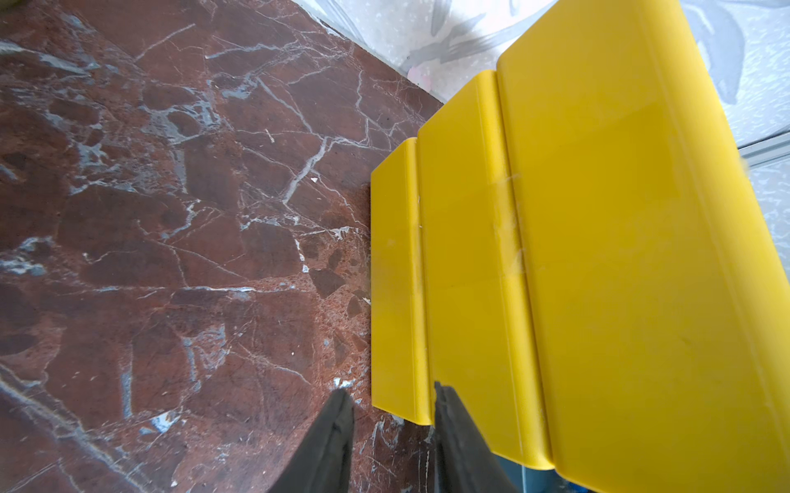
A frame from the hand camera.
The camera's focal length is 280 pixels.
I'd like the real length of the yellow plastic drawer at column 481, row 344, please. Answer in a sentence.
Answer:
At its longest, the yellow plastic drawer at column 481, row 344 measures roughly 192 mm.
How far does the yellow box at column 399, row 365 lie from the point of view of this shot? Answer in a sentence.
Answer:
The camera sees the yellow box at column 399, row 365 at a depth of 199 mm.
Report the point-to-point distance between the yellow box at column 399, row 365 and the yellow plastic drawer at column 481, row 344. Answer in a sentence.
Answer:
The distance of the yellow box at column 399, row 365 from the yellow plastic drawer at column 481, row 344 is about 77 mm.
